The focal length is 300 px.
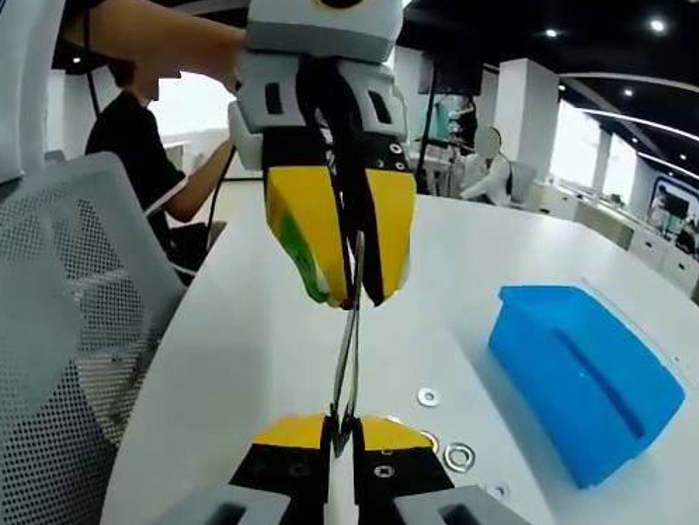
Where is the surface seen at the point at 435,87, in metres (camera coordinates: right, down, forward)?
(0.583, -1.195, 1.710)

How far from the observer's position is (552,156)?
3.579 meters

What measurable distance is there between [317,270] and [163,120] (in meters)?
4.948

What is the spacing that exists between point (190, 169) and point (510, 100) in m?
4.741

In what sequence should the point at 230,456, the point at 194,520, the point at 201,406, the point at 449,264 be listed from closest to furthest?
1. the point at 194,520
2. the point at 230,456
3. the point at 201,406
4. the point at 449,264

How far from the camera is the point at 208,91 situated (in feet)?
11.492

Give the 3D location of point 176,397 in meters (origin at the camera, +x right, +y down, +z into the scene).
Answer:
(-0.108, 0.083, 0.148)

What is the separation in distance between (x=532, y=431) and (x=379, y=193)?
18.1 centimetres

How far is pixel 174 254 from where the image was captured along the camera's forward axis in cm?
78.0

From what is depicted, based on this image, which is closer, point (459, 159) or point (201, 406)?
point (201, 406)

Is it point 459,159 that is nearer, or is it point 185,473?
point 185,473

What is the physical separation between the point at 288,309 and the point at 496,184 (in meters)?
2.282

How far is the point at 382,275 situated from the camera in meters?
0.092

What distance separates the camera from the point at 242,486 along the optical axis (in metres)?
0.054

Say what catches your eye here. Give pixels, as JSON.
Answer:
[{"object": "thin metal strip", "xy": [347, 347]}]

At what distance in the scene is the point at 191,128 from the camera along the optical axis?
12.086 ft

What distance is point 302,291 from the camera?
11.06 inches

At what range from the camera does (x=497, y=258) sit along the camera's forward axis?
0.420 m
